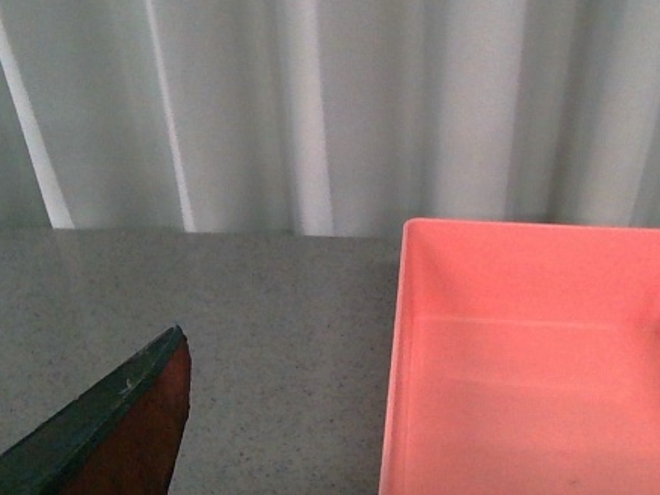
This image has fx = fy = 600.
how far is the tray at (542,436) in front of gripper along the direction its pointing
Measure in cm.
22.6
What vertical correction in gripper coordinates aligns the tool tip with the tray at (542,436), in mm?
down: 299
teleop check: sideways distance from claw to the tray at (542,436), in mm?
right: 112
